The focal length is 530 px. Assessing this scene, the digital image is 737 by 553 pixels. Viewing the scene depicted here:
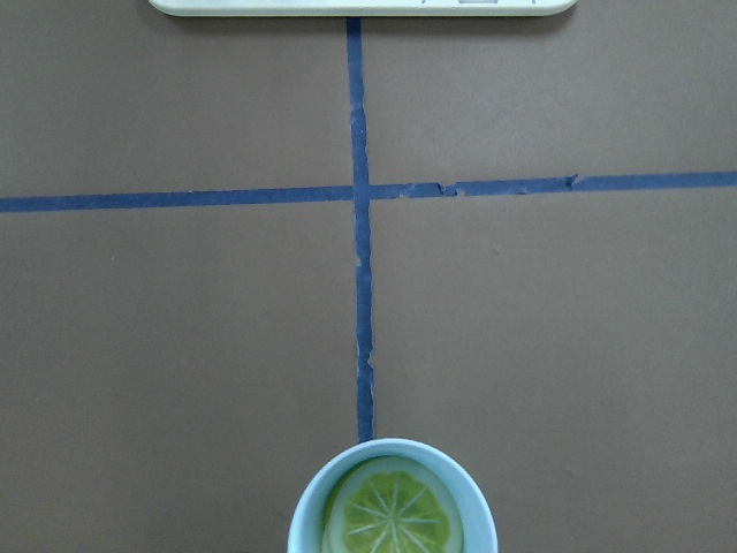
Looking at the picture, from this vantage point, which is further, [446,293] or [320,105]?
[320,105]

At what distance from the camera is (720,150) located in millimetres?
331

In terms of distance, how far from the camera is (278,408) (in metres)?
0.292

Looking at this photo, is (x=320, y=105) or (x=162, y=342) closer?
(x=162, y=342)

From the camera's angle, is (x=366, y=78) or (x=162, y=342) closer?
(x=162, y=342)

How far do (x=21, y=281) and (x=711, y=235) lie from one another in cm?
40.9

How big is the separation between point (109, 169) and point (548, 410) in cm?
29.7

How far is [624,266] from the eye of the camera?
31.1 cm

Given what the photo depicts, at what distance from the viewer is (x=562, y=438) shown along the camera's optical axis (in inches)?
11.25

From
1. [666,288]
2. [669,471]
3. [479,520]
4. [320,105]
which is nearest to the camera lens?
[479,520]

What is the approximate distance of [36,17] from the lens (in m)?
0.363

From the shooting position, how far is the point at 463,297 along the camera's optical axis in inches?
12.09

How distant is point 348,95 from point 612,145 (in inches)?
6.67

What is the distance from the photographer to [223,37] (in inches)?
14.08

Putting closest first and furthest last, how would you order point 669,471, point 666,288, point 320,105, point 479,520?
point 479,520 → point 669,471 → point 666,288 → point 320,105

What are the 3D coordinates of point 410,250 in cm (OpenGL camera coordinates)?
(2.4, 1.4, -31.5)

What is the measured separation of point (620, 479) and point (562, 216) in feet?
0.491

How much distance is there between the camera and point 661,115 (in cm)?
33.8

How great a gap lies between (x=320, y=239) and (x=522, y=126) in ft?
0.481

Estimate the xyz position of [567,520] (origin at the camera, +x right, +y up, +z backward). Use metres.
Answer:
(0.102, -0.127, -0.275)

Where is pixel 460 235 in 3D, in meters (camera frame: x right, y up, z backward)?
(0.054, 0.023, -0.317)

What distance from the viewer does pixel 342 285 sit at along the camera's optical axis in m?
0.310

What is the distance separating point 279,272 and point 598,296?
18.5 cm
